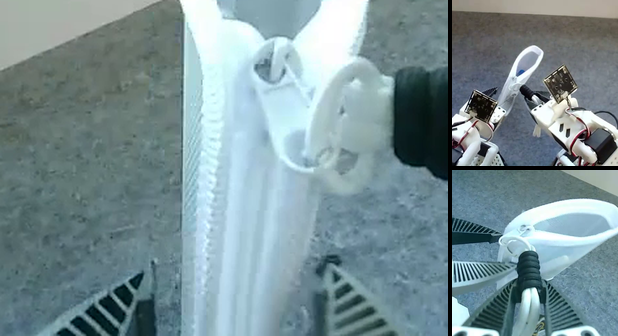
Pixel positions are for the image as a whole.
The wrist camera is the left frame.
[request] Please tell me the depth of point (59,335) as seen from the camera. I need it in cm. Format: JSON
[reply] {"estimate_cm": 10.6}
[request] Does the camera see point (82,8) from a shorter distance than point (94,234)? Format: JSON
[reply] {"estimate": false}
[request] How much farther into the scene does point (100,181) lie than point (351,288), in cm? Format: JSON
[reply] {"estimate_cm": 28.0}
